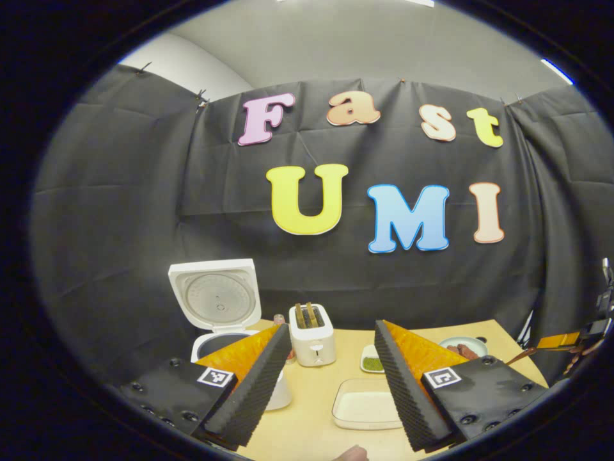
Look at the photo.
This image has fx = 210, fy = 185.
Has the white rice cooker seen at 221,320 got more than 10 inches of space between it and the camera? Yes
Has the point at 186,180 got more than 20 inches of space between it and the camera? Yes
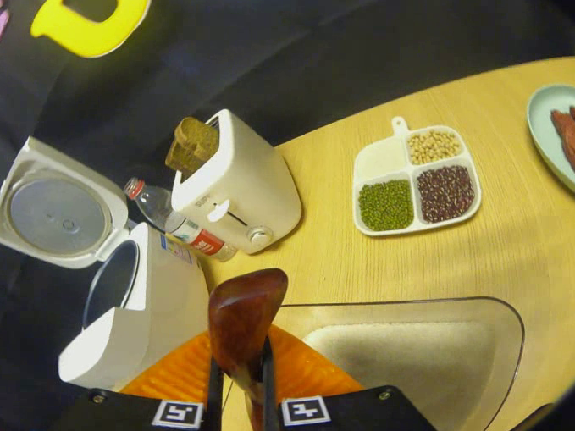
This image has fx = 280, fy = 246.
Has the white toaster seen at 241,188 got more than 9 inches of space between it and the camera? Yes
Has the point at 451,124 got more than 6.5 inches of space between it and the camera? Yes
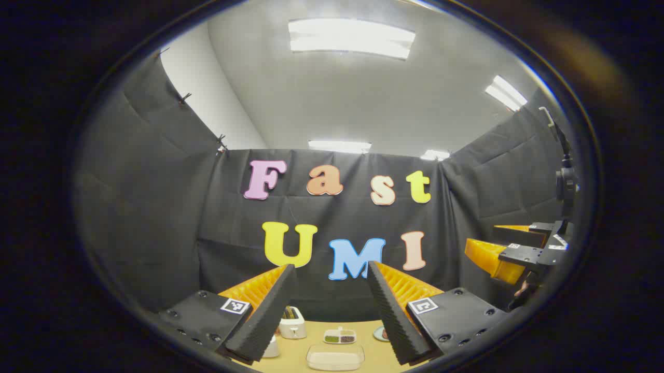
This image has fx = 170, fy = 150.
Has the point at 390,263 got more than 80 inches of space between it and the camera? No
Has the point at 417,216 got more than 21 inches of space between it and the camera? Yes
